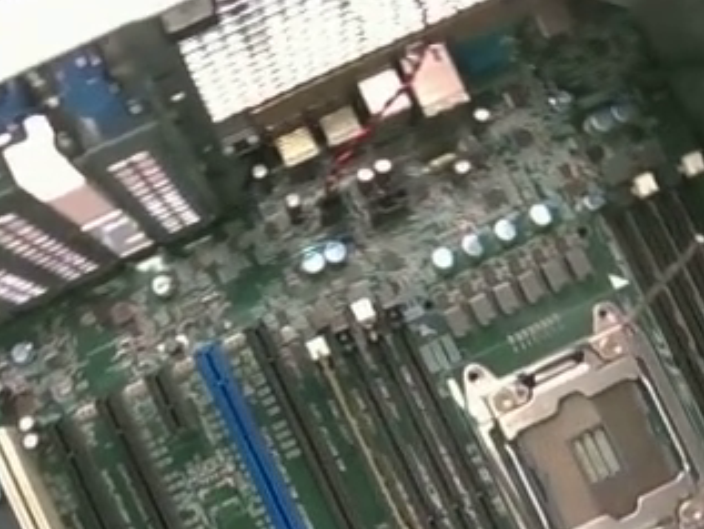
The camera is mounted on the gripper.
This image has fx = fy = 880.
The surface at (571, 256) is how far from the motherboard near (416, 390)? A rough figure will do. 78 millimetres
From this vantage point, how far off is the empty processor socket near (594, 461)? A rough figure will do. 323 millimetres
Tell me the distance from the camera to the motherboard near (416, 390). A rough figure will do. 330 millimetres
From the camera, how far is the surface at (638, 158)? A rough figure will do. 341 millimetres
Compute the depth of the surface at (467, 1) in camera coordinates. A rough figure will do. 314 millimetres
